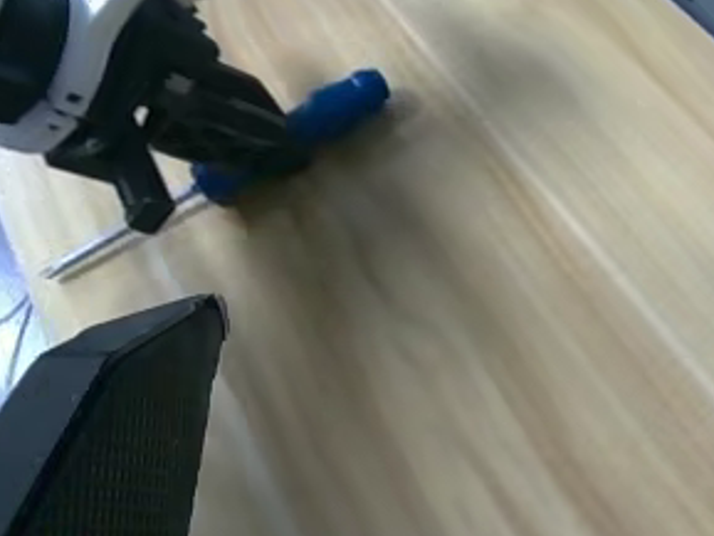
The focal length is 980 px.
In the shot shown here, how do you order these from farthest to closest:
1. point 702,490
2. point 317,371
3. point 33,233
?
point 33,233 > point 317,371 > point 702,490

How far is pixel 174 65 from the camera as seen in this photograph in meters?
0.326

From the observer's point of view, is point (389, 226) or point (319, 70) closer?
point (389, 226)

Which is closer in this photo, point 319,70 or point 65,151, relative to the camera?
point 65,151

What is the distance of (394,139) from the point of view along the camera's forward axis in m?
0.394

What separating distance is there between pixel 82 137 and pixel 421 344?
0.430 feet

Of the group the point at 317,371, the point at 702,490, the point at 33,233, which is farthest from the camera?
the point at 33,233

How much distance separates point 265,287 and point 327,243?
2.8cm

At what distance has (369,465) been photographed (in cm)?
32.6

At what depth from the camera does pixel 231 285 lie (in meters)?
0.377

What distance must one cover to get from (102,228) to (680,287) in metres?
0.228

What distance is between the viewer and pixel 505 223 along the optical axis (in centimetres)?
36.0

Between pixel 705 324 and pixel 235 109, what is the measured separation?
179mm

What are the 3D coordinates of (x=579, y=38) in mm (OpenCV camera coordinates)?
(93, -96, 399)

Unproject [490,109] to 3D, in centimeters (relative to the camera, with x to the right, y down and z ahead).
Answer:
(5.4, -6.4, 39.0)

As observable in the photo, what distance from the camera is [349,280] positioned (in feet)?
1.198

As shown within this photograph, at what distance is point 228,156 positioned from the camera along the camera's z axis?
364 millimetres

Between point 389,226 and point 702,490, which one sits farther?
point 389,226

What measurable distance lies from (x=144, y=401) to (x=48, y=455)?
1.4 centimetres

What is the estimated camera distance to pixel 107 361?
0.083 m

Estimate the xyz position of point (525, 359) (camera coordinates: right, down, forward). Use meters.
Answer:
(0.058, 0.031, 0.330)

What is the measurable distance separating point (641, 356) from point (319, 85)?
18.3 cm

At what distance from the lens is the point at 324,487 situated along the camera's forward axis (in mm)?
325
